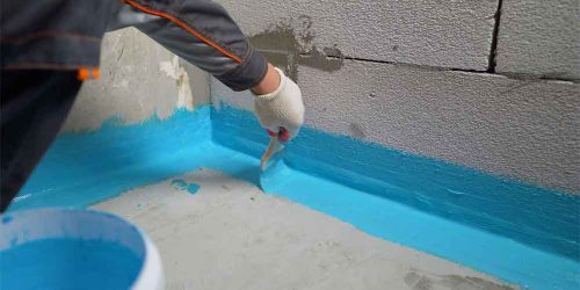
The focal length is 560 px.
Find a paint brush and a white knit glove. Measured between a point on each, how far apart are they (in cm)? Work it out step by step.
Paint brush: pixel (270, 164), depth ≈ 126.7 cm
White knit glove: pixel (281, 109), depth ≈ 109.0 cm
Offset in the image plane ≈ 11.6 cm
Depth offset = 126.7 − 109.0 = 17.7 cm
Total distance = √(offset in the image plane² + depth offset²) = √(11.6² + 17.7²) = 21.2 cm
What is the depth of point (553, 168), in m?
0.995
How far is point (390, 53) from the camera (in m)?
1.097
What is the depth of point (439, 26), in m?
1.029
